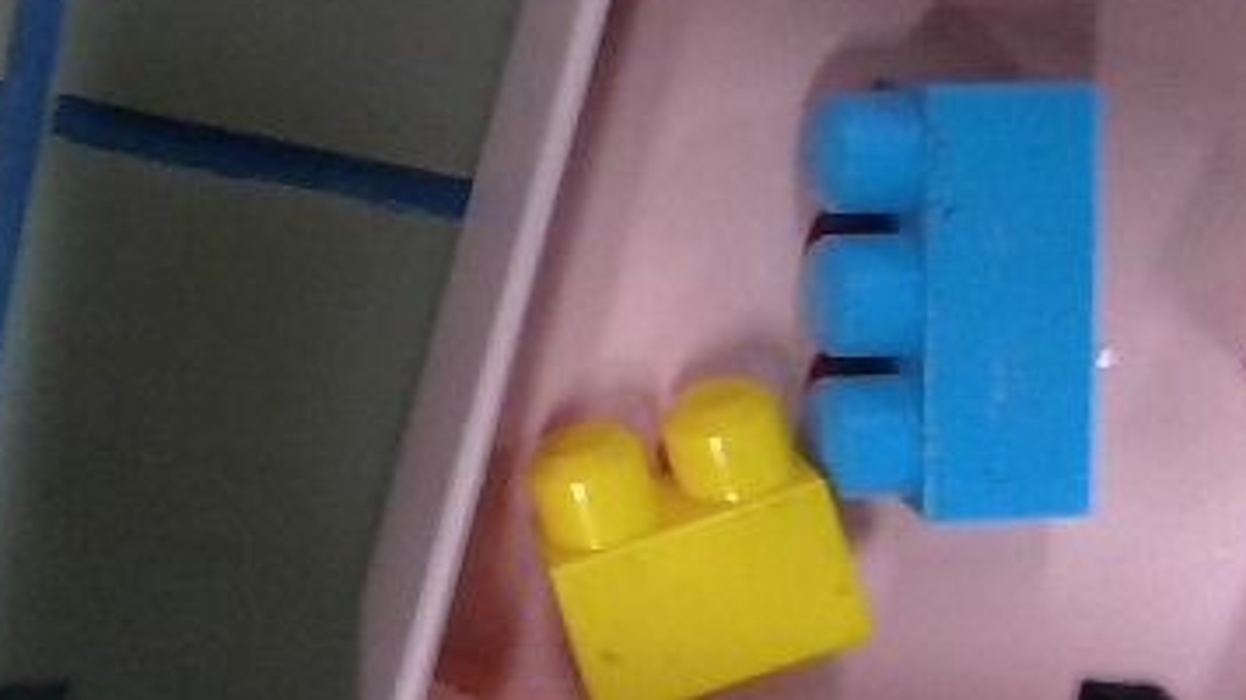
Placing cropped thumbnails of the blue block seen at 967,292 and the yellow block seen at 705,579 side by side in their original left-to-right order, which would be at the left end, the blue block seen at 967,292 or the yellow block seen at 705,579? the yellow block
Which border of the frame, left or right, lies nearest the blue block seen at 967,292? right
